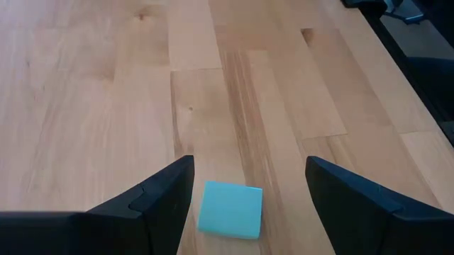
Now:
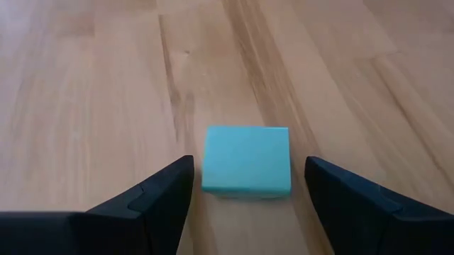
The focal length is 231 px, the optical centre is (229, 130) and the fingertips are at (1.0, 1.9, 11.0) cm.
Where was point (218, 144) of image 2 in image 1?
[212, 196]
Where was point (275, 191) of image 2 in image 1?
[248, 237]
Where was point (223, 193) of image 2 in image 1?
[211, 233]
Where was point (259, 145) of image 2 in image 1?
[240, 201]
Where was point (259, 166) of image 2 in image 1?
[239, 217]
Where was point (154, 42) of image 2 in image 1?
[165, 95]
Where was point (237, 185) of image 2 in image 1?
[223, 230]
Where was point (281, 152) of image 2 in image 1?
[255, 208]
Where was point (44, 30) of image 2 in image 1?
[70, 68]
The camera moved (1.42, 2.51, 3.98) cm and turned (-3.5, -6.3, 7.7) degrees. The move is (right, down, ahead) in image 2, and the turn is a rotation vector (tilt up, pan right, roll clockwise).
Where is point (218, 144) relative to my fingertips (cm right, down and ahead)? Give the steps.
In image 1: (212, 196)
Lens distortion: small
Without the rotation = (212, 196) rotated by (3.5, 6.3, -7.7) degrees = (245, 181)
Parallax in y = 181 - 144 = 37 px
Pixels from centre = 181 - 130 = 51 px
Depth = (focal length * move down - pixels from centre * move ahead) / parallax = (231 * 2.51 - 51 * 3.98) / 37 = (579.81 - 202.98) / 37 = 376.83 / 37 = 10.2 cm
Right of the camera = (x - centre x) * depth / focal length = (218 - 229) * 10.2 / 231 = -0.5 cm
Down from the camera = (y - centre y) * depth / focal length = (144 - 130) * 10.2 / 231 = 0.6 cm
From the fingertips = (right, down, depth) - fingertips = (-0.5, 0.6, 10.2) - (1.0, 1.9, 11.0) = (-1.5, -1.3, -0.8) cm
Would the fingertips close on that exact spot? maybe
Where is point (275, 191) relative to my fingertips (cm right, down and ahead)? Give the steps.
In image 1: (248, 237)
Lens distortion: small
Without the rotation = (248, 237) rotated by (3.5, 6.3, -7.7) degrees = (286, 217)
Parallax in y = 217 - 191 = 26 px
Pixels from centre = 217 - 130 = 87 px
Depth = (focal length * move down - pixels from centre * move ahead) / parallax = (231 * 2.51 - 87 * 3.98) / 26 = (579.81 - 346.26) / 26 = 233.55 / 26 = 9.0 cm
Right of the camera = (x - centre x) * depth / focal length = (275 - 229) * 9.0 / 231 = 1.8 cm
Down from the camera = (y - centre y) * depth / focal length = (191 - 130) * 9.0 / 231 = 2.4 cm
From the fingertips = (right, down, depth) - fingertips = (1.8, 2.4, 9.0) - (1.0, 1.9, 11.0) = (0.8, 0.5, -2.0) cm
Would the fingertips close on that exact spot? yes
